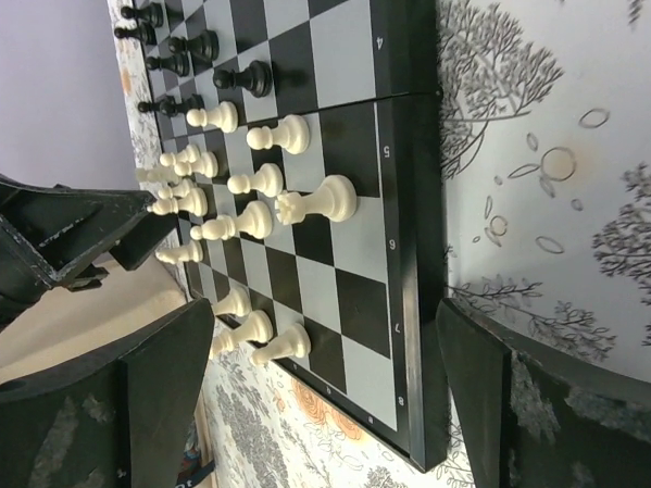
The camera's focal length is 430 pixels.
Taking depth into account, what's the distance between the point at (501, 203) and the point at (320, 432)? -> Looks like 201 mm.
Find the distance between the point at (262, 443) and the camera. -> Roughly 371 mm from the viewpoint.
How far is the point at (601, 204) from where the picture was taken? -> Looks like 106 mm.
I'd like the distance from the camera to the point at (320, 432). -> Depth: 269 mm.
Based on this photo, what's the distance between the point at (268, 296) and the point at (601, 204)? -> Roughly 172 mm in a straight line.
